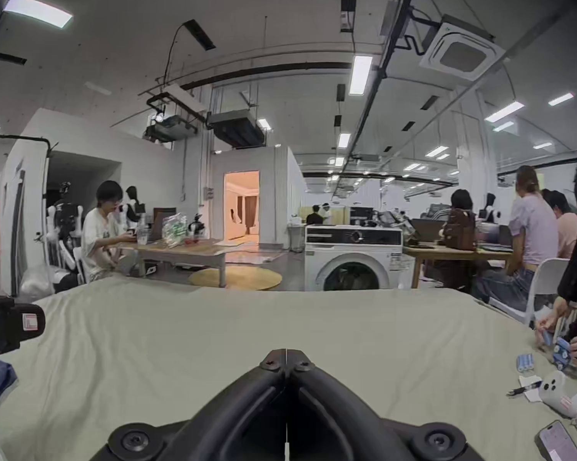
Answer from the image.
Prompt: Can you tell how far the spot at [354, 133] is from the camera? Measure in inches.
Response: Roughly 279.6 inches.

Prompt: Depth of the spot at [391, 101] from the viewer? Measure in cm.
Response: Roughly 622.4 centimetres.

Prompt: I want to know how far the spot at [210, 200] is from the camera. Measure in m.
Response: Roughly 6.309 metres.

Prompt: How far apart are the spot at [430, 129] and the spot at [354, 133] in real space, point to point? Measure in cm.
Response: Roughly 277.9 centimetres.

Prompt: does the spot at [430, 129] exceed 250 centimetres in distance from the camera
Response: Yep.

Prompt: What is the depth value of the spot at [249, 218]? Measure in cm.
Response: Roughly 674.2 centimetres.

